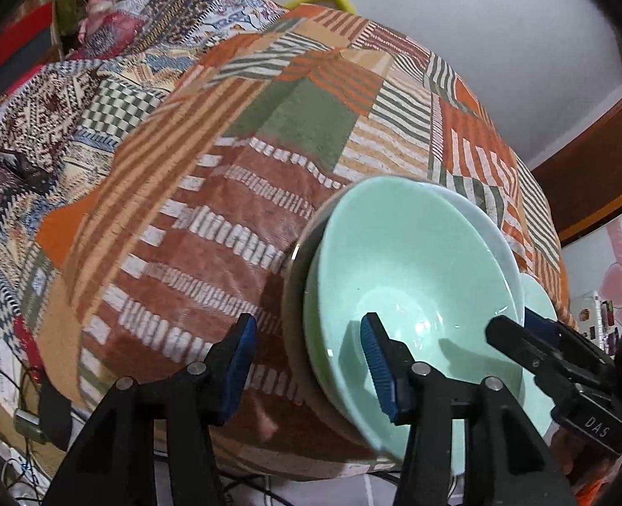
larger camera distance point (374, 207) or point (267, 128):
point (267, 128)
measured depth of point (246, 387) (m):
0.116
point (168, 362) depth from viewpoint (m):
0.108
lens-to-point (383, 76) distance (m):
0.288
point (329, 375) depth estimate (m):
0.078
